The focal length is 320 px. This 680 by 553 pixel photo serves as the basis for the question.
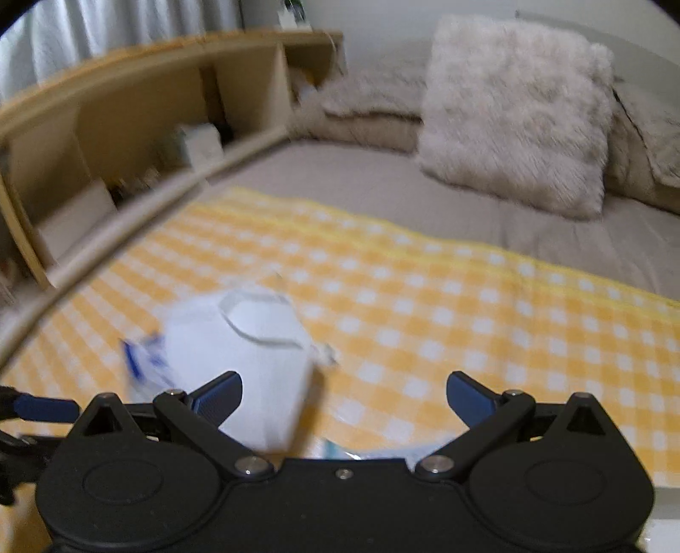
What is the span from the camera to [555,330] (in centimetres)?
25.3

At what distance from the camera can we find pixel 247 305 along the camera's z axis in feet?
0.751

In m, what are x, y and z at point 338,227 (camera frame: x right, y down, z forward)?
(-0.013, -0.088, 0.407)

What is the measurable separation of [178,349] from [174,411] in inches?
5.75

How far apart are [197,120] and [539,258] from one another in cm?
88.9

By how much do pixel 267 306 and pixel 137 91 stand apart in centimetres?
70.3

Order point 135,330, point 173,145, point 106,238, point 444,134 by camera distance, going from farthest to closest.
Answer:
point 173,145
point 444,134
point 106,238
point 135,330

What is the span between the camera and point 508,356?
9.52 inches

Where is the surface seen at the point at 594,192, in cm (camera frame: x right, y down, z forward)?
(39.2, -16.4, 37.1)

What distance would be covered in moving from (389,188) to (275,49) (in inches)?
20.00

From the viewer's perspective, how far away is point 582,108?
32.6 cm

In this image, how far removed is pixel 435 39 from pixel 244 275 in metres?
0.559

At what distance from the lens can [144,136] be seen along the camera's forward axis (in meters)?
0.579

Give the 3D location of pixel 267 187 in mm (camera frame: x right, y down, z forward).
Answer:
(-142, -189, 519)

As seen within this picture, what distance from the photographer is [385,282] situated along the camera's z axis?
0.327 meters

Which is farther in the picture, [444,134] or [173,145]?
[173,145]

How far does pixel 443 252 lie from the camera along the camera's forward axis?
1.162 ft

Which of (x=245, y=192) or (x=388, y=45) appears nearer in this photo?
(x=245, y=192)

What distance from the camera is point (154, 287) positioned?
332 mm

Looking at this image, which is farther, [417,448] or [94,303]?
[94,303]

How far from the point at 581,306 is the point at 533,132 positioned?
287 mm

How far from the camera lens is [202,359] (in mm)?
196

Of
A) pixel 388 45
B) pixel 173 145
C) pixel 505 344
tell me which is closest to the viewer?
pixel 505 344
